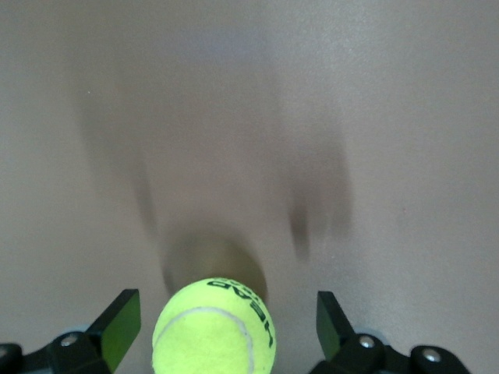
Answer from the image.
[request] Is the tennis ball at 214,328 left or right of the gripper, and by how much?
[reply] left: 0.6 cm
